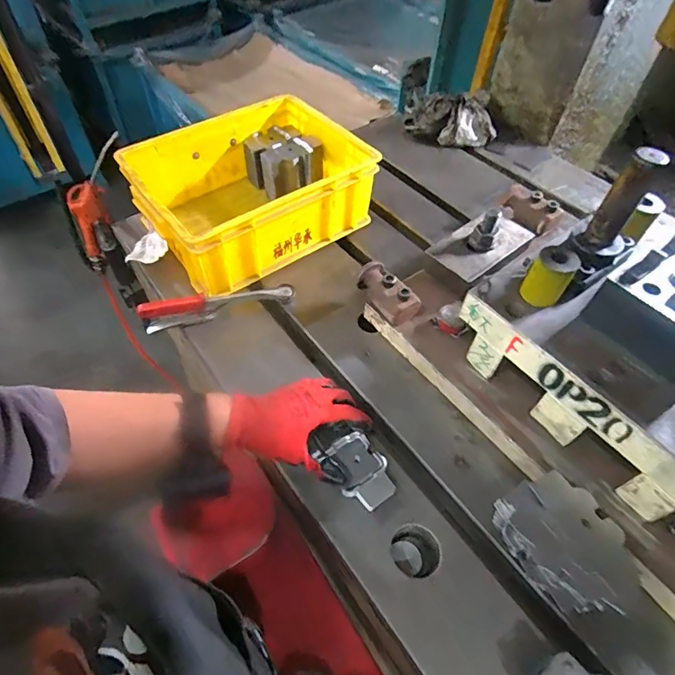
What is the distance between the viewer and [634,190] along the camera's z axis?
0.490 m

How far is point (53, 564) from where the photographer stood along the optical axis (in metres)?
0.203

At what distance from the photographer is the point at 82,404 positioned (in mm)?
401

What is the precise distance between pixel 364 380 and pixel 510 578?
311mm

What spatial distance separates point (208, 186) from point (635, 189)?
657 mm

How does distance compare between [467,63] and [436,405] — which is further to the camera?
[467,63]

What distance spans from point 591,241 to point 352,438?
0.355 m

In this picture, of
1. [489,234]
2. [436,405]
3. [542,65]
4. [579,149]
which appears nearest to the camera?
[436,405]

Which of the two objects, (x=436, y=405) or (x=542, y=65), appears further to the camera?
(x=542, y=65)

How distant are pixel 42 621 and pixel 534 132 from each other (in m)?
1.167

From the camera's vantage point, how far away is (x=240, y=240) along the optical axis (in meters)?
0.627

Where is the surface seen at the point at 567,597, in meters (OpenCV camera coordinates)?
(0.210, 0.240, 0.423)

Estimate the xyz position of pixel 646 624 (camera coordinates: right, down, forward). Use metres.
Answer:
(0.308, 0.289, 0.466)

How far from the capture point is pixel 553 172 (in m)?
0.994

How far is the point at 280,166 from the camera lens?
0.774 m

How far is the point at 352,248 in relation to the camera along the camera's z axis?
78.3 cm

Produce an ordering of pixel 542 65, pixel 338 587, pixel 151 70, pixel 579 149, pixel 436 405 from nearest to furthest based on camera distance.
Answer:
pixel 338 587, pixel 436 405, pixel 542 65, pixel 579 149, pixel 151 70

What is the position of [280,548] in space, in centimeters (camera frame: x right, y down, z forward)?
(-7.1, 25.9, 54.4)

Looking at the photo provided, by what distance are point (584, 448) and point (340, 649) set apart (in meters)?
0.353

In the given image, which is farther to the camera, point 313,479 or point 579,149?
point 579,149

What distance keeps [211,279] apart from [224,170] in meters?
0.291

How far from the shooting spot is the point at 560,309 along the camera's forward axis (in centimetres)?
51.7

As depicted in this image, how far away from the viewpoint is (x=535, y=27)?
3.120ft
